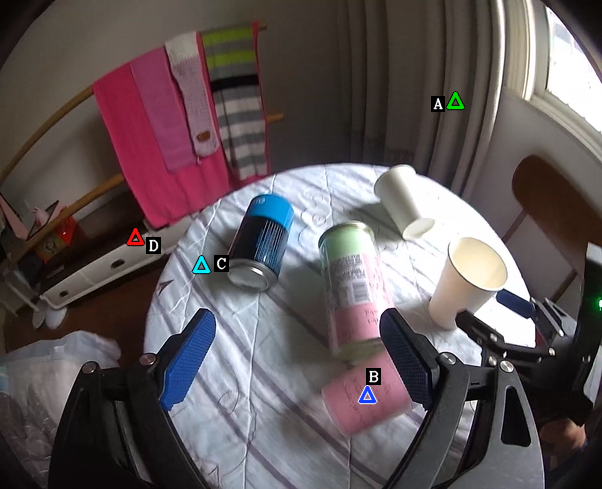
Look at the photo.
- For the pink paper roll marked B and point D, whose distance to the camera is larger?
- point D
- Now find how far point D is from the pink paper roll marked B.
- 50.0 inches
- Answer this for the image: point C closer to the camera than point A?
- yes
